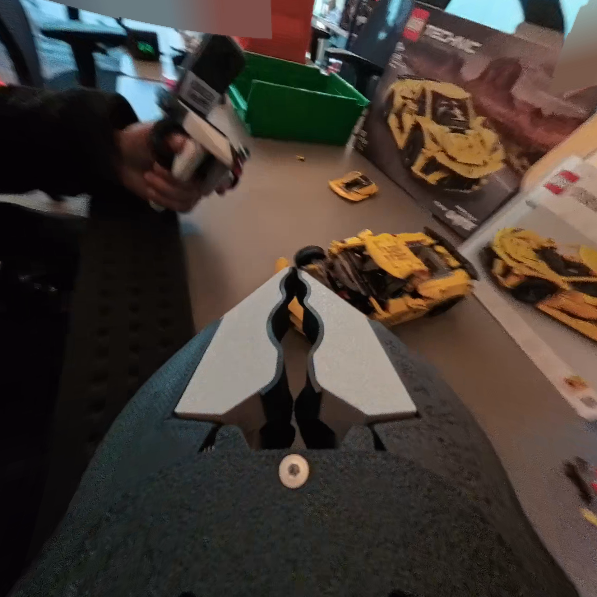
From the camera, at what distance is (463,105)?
1.472ft

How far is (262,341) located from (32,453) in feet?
0.80

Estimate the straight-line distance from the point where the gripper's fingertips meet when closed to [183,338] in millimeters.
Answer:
144

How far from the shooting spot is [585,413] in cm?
30.4

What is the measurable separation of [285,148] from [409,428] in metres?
0.64

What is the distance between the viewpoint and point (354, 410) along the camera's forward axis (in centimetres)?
6.5

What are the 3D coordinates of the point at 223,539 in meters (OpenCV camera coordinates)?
(-0.012, 0.040, 0.041)

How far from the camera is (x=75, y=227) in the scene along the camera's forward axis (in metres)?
0.37

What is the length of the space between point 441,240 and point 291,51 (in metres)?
1.03

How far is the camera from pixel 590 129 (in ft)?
1.10

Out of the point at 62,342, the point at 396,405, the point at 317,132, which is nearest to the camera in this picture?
the point at 396,405

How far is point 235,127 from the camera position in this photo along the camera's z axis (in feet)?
1.88

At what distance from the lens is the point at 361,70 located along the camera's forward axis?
0.88m

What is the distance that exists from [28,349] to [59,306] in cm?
5.8

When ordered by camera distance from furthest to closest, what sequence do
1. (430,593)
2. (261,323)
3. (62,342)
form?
1. (62,342)
2. (261,323)
3. (430,593)

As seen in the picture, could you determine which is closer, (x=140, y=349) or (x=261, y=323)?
(x=261, y=323)

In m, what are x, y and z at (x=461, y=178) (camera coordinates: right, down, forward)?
(0.312, -0.229, 0.481)

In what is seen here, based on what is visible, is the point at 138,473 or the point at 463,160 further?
the point at 463,160

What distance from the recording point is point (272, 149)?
550 mm

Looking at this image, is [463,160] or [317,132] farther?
[317,132]

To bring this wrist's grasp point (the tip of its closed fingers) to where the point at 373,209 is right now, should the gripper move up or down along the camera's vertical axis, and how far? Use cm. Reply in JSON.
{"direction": "up", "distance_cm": 16.2}

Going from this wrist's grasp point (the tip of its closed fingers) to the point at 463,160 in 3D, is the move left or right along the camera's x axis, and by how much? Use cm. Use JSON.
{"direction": "right", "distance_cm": 31.0}

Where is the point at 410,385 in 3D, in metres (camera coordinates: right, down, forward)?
(0.032, 0.025, 0.071)

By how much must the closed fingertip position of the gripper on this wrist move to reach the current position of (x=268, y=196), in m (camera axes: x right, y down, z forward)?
(-0.052, -0.163, 0.285)

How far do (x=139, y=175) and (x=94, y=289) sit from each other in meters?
0.15

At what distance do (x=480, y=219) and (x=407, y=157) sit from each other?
209 mm

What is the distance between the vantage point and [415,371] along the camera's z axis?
0.07 m
